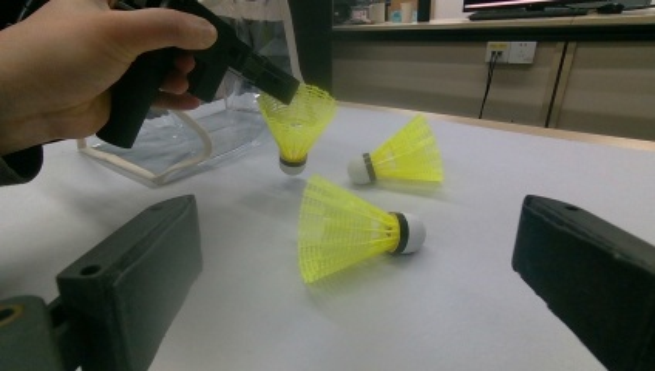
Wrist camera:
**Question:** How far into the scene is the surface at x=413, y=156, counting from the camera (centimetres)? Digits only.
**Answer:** 28.3

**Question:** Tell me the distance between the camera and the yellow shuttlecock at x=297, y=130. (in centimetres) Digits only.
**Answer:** 28.7

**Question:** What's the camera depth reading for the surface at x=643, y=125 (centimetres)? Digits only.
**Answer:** 119.8

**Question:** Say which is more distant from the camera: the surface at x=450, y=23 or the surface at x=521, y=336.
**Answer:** surface at x=450, y=23

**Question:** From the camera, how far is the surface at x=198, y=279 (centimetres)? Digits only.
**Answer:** 21.1

